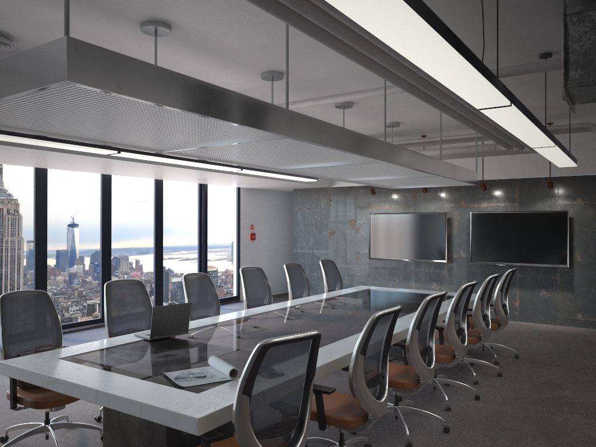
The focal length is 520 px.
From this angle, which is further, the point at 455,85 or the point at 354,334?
the point at 354,334

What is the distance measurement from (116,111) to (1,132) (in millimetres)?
2234

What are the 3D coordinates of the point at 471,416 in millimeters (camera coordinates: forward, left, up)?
(4571, -1539, -1709)

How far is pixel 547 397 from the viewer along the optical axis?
507 centimetres

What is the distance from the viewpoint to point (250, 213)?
1189cm

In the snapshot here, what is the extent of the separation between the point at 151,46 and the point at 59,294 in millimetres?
4909

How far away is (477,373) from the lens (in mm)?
5891

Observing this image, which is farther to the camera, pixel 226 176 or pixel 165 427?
pixel 226 176

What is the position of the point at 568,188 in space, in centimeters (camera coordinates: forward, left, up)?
(871, -456, 59)

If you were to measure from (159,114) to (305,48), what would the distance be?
232 centimetres

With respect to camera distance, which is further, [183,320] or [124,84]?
[183,320]

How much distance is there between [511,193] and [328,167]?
200 inches

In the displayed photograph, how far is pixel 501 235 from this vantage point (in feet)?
30.1

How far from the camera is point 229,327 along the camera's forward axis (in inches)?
188

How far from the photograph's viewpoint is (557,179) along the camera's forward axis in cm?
880

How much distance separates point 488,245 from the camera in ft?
30.5

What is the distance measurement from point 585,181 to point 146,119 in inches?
312

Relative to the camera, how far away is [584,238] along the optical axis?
8.58 metres

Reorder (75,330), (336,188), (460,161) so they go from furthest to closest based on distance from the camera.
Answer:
(336,188) → (460,161) → (75,330)

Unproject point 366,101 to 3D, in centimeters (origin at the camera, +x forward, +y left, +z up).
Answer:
(689, -92, 163)

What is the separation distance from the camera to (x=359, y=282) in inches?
428

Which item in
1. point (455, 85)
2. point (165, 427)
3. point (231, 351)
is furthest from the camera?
point (231, 351)

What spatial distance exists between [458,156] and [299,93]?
3.18 m
